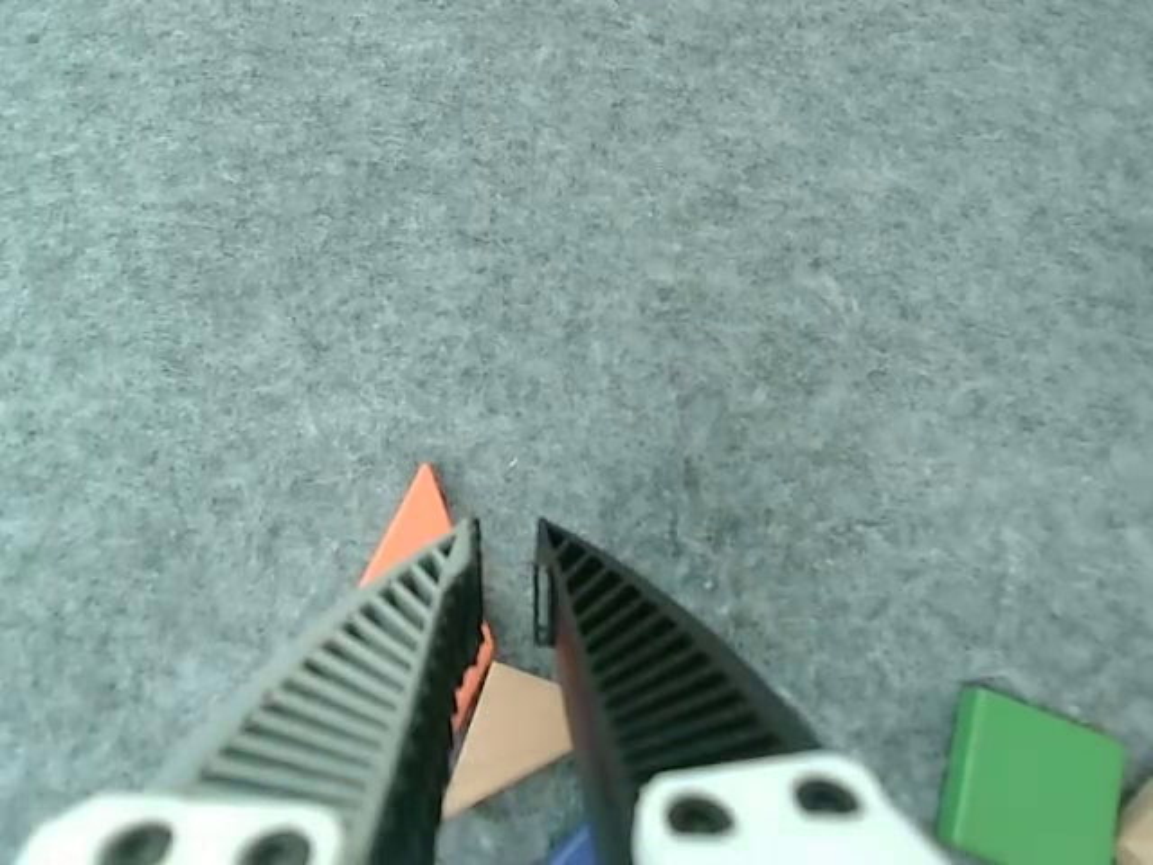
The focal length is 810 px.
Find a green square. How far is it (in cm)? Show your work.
Pixel: (1027, 793)
Endpoints: (947, 767), (1120, 799)
Apparent size = sqrt((1120 - 947)^2 + (799 - 767)^2) = 176 px
Real size: about 3.9 cm
Distance from the camera = focal length * real size / apparent size = 810 * 3.9 / 176 = 17.9 cm
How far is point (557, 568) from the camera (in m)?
0.126
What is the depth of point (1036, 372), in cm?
23.3
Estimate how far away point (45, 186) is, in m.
0.227
